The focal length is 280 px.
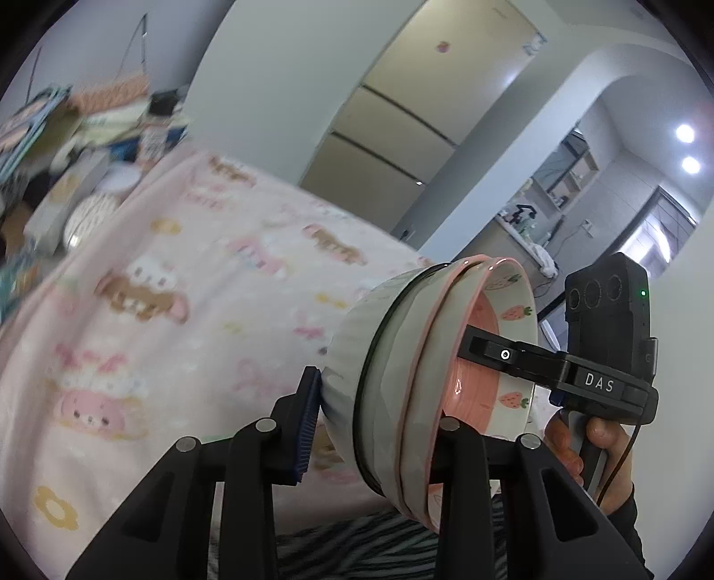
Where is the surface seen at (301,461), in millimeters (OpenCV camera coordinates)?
(-17, 48, 71)

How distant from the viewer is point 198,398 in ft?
0.50

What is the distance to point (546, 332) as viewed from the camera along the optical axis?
2153 millimetres

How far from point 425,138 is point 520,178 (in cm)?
63.6

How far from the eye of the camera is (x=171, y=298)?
0.612 feet

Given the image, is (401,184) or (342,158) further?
(401,184)

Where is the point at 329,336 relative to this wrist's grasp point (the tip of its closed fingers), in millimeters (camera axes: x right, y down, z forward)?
(-26, -1, 132)

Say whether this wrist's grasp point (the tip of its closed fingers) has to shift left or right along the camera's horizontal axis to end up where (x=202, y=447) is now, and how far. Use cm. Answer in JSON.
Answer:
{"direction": "left", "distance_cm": 4.9}

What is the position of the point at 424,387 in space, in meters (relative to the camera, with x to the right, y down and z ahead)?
(0.018, 0.024, 0.071)

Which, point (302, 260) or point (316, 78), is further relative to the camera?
point (316, 78)

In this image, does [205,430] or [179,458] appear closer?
[179,458]

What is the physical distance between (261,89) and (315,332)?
1654 millimetres

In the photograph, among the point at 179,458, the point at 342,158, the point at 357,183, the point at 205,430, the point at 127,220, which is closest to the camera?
the point at 179,458

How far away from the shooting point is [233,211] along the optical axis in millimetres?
302

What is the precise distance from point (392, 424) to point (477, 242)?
1.78 meters

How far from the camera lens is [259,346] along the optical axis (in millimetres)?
209

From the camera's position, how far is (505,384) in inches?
5.99

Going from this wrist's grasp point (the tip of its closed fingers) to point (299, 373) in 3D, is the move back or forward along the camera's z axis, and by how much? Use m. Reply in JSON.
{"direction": "forward", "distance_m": 0.085}

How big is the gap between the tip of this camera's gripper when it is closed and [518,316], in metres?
0.10

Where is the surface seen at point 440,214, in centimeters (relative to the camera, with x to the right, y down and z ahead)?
(48.6, -50.2, 148.1)

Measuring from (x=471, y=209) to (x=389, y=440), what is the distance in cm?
154.8

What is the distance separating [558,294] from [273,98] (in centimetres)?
246.5

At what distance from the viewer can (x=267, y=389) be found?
0.19m

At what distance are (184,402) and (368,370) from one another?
13.7cm

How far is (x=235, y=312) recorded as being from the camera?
0.713 feet

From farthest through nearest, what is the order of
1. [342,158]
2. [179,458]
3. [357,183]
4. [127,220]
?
1. [357,183]
2. [342,158]
3. [127,220]
4. [179,458]

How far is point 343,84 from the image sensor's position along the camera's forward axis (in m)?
1.22
